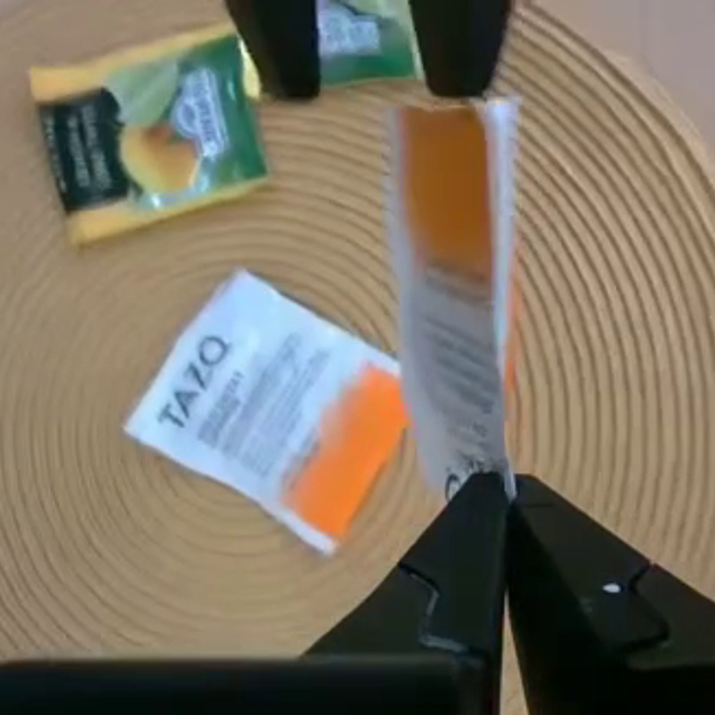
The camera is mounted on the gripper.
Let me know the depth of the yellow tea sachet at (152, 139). Somewhere near 0.248 metres.
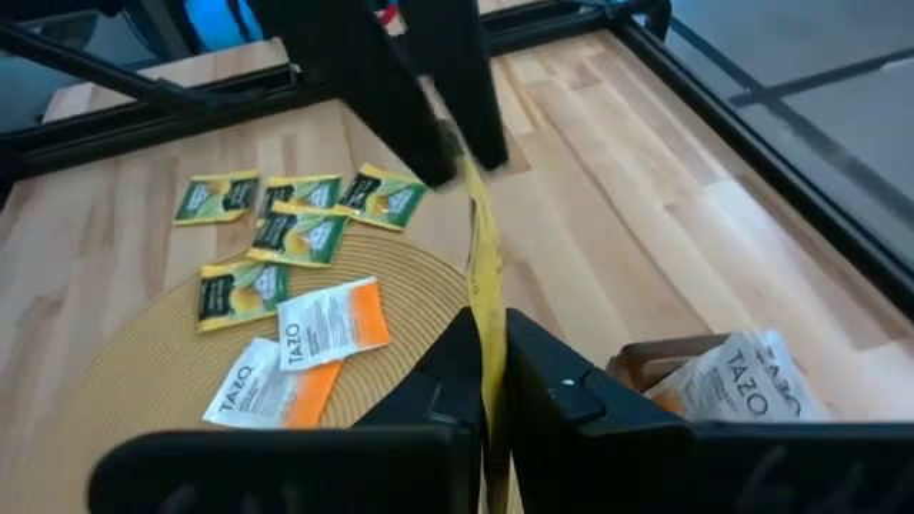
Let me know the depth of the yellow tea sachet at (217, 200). Somewhere near 0.459 metres.
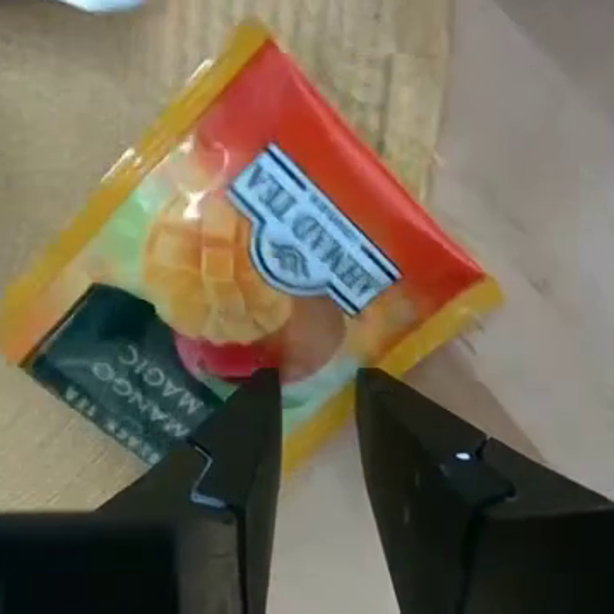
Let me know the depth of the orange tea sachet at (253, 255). Somewhere near 0.099 metres.
